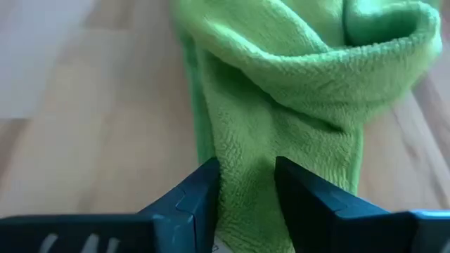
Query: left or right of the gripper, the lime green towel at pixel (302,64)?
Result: right
